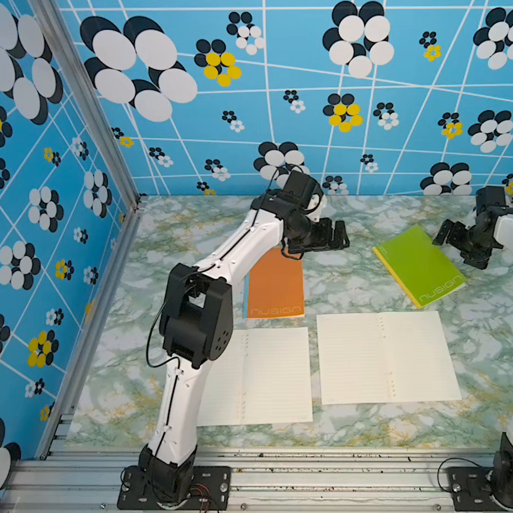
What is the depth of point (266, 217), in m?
0.69
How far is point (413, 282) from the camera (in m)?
1.03
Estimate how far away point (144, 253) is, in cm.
110.6
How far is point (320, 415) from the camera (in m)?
0.84
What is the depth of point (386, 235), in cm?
114.1
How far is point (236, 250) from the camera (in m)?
0.62
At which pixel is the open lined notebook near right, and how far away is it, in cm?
(381, 356), 92.7 cm
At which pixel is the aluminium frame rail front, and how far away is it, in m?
(327, 497), 0.749 m
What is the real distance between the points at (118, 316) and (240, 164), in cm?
51.9
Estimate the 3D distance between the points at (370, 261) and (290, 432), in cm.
47.3
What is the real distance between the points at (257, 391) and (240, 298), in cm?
23.6
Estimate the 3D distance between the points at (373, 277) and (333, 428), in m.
0.39
